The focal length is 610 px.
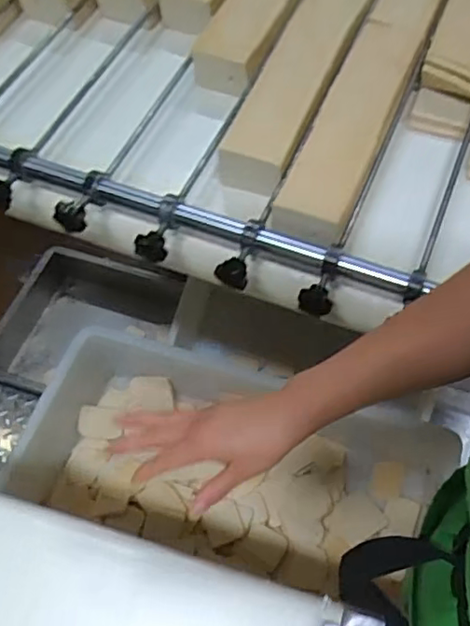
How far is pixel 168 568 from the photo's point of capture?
0.575 m

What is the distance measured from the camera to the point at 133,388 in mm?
1086

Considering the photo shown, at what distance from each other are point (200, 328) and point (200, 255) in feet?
2.563

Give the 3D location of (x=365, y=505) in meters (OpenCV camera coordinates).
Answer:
(0.219, 0.325, 0.973)

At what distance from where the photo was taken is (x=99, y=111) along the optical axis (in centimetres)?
87.7

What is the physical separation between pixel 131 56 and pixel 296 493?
69.3cm

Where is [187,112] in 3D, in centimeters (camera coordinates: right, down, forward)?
(-5.7, -25.2, 83.4)

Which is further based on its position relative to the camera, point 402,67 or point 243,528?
point 243,528

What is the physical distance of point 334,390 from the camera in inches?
18.53

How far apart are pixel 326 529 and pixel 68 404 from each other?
491 mm

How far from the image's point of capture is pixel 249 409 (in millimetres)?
483

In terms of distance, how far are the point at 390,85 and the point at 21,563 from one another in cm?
68.7

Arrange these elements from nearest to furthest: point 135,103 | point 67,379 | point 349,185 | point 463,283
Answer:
1. point 463,283
2. point 349,185
3. point 135,103
4. point 67,379

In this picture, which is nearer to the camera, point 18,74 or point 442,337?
point 442,337

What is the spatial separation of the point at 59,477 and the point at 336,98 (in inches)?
29.34

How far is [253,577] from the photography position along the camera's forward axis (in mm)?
564

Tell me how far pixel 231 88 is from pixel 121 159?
0.672ft

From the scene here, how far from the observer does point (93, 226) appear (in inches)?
30.08

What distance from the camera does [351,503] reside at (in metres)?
0.974

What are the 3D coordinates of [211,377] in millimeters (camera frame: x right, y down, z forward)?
(-42, 120, 1104)

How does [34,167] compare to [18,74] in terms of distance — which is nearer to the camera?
[34,167]

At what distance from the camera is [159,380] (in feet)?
3.617

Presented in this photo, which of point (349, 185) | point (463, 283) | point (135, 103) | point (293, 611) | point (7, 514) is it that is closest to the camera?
point (463, 283)
